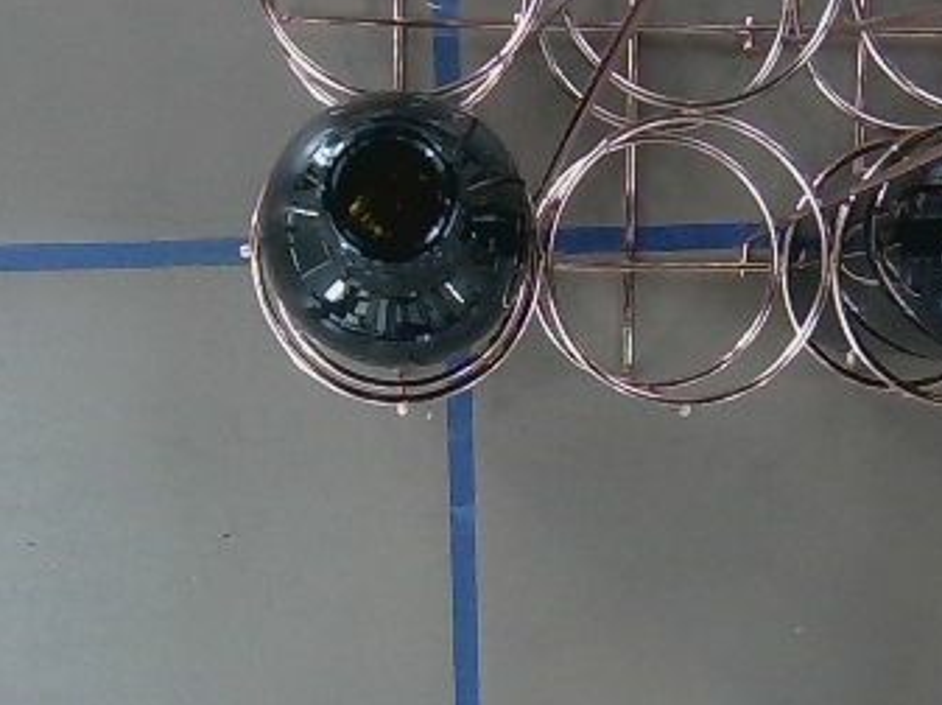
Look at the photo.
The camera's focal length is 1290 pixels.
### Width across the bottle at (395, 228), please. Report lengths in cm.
Just about 7.3cm.

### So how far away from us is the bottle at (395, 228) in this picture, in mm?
Its depth is about 241mm.

